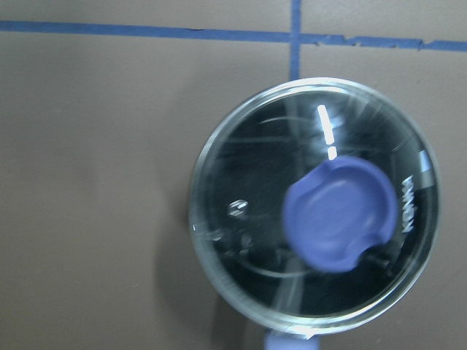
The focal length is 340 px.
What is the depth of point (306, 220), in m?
0.20
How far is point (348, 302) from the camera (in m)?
0.25
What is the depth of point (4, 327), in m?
0.31
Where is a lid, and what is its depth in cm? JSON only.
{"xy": [315, 204], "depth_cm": 19.7}
